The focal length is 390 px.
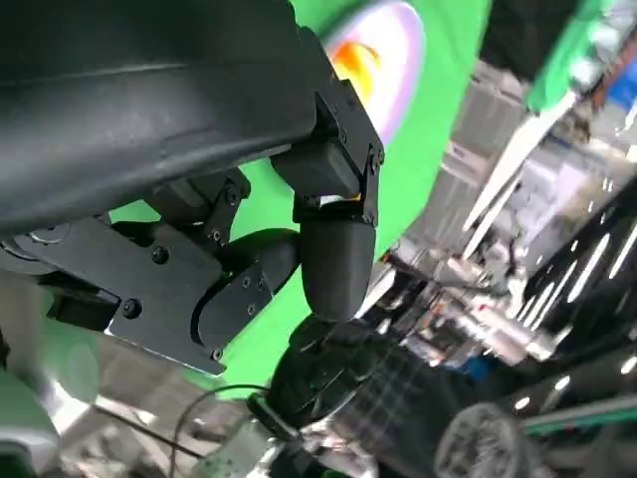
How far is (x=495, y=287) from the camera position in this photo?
110.93 inches

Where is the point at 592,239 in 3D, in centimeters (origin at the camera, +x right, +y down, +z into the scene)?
(313.8, -1.2, 453.2)

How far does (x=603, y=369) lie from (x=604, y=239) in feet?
4.92

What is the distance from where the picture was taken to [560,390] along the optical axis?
13.223ft

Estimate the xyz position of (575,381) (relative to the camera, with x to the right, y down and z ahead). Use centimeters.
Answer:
(259.4, 146.2, 399.3)

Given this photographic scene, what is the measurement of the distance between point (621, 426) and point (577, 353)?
88.2 centimetres

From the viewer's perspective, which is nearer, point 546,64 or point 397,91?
point 397,91

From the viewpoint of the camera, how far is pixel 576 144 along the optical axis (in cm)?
494.4

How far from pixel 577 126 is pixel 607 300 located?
2.27 metres

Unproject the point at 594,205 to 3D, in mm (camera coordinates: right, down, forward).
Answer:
(3248, -421, 4656)

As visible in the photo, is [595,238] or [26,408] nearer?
[26,408]

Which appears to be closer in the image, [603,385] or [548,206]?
[603,385]

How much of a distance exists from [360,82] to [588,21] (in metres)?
0.81

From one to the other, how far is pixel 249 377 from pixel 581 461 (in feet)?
13.40

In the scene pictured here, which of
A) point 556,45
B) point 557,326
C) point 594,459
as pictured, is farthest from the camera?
point 557,326

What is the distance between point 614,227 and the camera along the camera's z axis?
14.676 ft

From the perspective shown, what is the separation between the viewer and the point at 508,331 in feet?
8.97

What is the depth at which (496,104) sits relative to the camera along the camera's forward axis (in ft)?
3.90

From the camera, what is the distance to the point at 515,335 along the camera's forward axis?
8.875ft

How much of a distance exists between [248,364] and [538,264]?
4.90 meters

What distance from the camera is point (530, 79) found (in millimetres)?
1014

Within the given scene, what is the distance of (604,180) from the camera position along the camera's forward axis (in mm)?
4680

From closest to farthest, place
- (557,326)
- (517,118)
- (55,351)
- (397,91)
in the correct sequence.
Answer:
1. (55,351)
2. (397,91)
3. (517,118)
4. (557,326)
